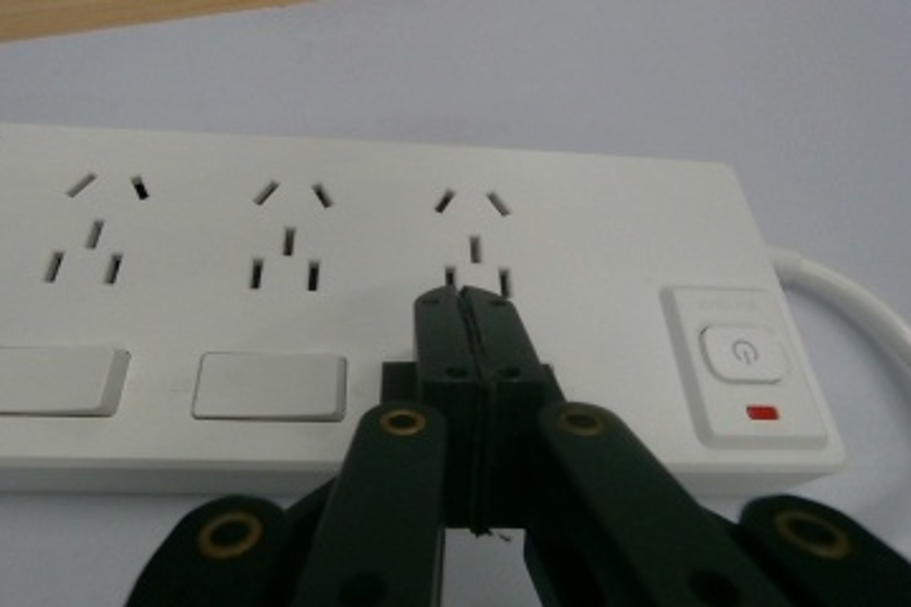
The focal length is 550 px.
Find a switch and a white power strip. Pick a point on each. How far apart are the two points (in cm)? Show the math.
Switch: at (54, 383), depth: about 10.6 cm
White power strip: at (142, 289), depth: about 11.9 cm
Gap across the image: about 2.2 cm
Depth gap = 11.9 - 10.6 = 1.3 cm
Total distance = sqrt(gap across the image^2 + depth gap^2) = sqrt(2.2^2 + 1.3^2) = 2.6 cm
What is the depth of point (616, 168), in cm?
14.9
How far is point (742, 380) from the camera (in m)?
0.118
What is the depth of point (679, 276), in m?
0.132
